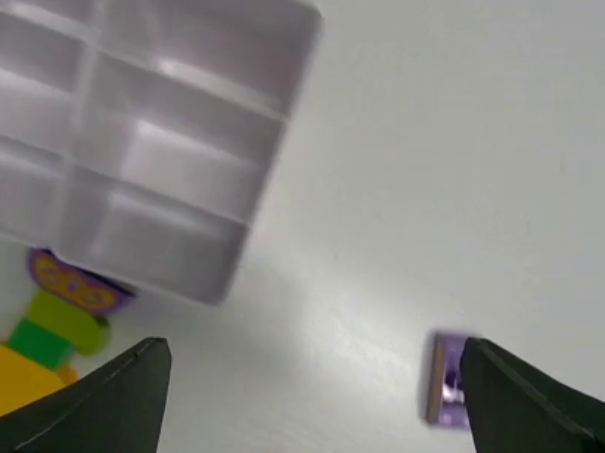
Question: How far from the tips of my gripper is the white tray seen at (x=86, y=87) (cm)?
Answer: 19 centimeters

